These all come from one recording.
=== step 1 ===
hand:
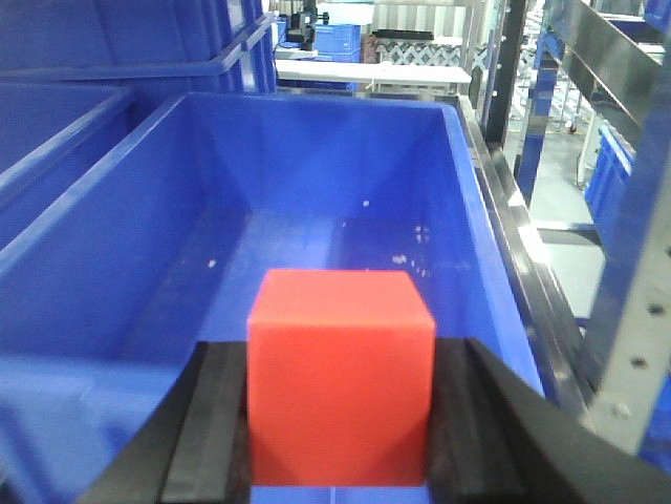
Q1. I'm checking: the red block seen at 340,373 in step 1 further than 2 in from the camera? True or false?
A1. true

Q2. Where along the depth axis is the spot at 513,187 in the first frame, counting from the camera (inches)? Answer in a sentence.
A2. The z-distance from the camera to the spot at 513,187 in the first frame is 33.0 in.

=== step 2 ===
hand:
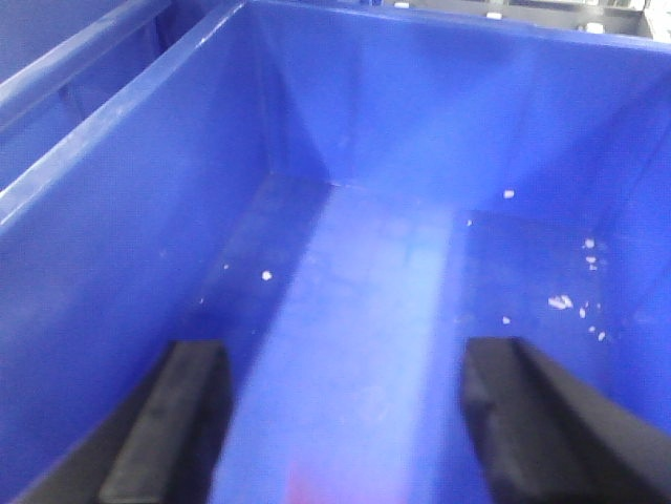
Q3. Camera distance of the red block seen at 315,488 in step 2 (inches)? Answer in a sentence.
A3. The depth of the red block seen at 315,488 in step 2 is 12.1 in.

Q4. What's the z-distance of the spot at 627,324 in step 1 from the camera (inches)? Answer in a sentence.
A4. The spot at 627,324 in step 1 lies at roughly 15.7 in from the camera.

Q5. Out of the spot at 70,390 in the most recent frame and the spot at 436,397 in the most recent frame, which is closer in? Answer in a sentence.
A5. Of the spot at 70,390 in the most recent frame and the spot at 436,397 in the most recent frame, the shallower in depth is the spot at 70,390 in the most recent frame.

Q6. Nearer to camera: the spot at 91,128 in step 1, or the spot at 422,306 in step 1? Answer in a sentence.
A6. Out of the spot at 91,128 in step 1 and the spot at 422,306 in step 1, closest to the camera is the spot at 422,306 in step 1.

